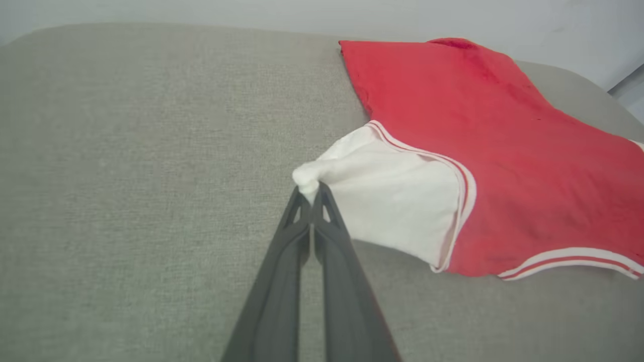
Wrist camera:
farther one between pixel <392, 270> and pixel <263, 155>: pixel <263, 155>
pixel <96, 199> distance from viewpoint: 18.1 cm
additional distance pixel <540, 239> beyond pixel <106, 196>: 4.4 cm
closer one (pixel <542, 283>, pixel <182, 22>): pixel <542, 283>
